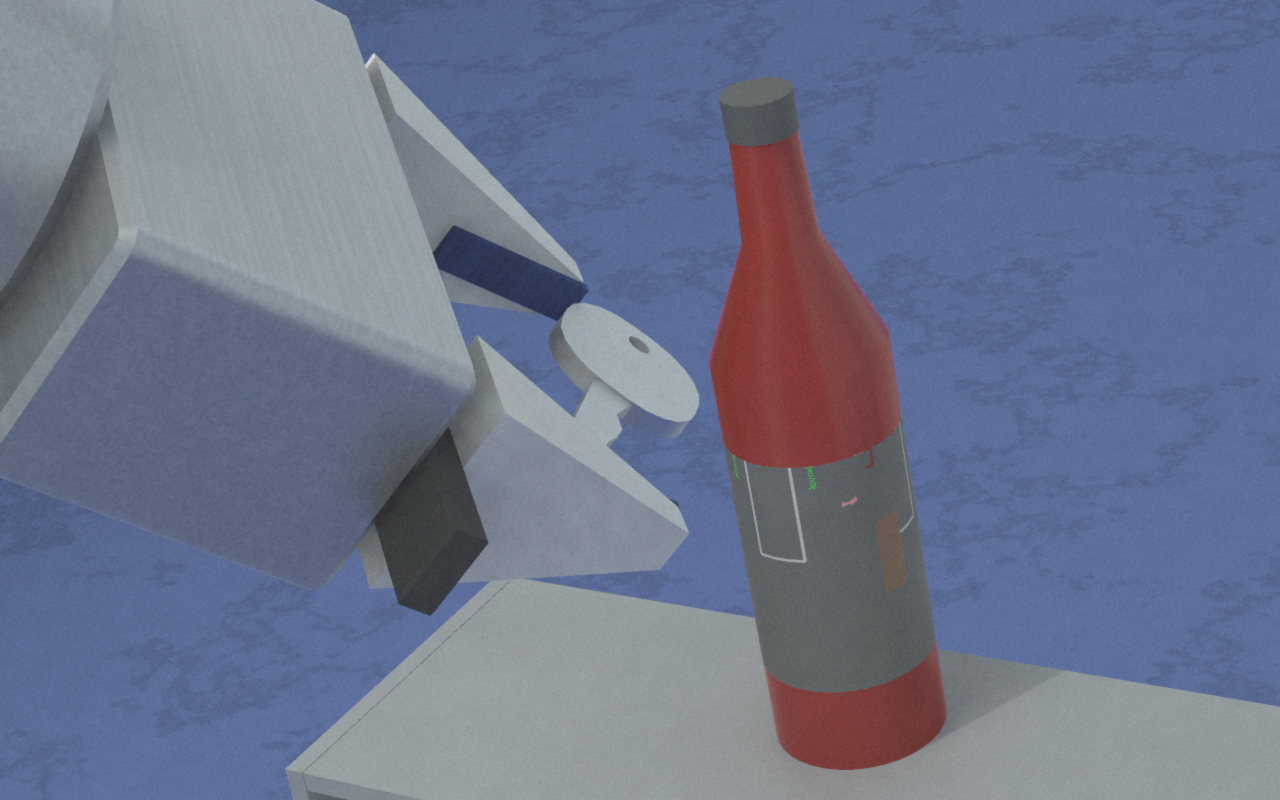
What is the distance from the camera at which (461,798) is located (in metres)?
1.358

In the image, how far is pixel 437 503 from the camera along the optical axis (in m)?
0.399

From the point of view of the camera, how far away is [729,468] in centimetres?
129.1

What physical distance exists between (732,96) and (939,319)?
1.782m

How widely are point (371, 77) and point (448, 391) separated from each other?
90 mm

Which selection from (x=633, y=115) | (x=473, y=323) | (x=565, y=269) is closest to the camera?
(x=565, y=269)

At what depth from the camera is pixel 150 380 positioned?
0.384m

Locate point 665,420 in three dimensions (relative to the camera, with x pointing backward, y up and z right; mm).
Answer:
(-474, -3, 4)

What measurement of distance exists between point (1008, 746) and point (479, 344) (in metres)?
0.935

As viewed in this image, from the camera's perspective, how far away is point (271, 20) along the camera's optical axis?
449 millimetres

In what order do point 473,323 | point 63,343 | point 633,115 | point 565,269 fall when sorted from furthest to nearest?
point 633,115 → point 473,323 → point 565,269 → point 63,343

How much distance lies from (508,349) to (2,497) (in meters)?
0.521

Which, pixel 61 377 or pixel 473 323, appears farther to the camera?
pixel 473 323

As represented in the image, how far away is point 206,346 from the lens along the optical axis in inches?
15.09

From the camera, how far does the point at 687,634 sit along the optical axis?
1.449m

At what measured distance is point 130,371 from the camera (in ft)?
1.255

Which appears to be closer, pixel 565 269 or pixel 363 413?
pixel 363 413

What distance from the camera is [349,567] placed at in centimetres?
274.8

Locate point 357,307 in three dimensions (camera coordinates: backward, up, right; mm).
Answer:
(-393, 12, -36)

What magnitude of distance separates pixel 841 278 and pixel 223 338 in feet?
2.885

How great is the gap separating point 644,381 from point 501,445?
7.4 centimetres

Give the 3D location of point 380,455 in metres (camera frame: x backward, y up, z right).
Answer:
(-0.401, -0.007, -0.034)
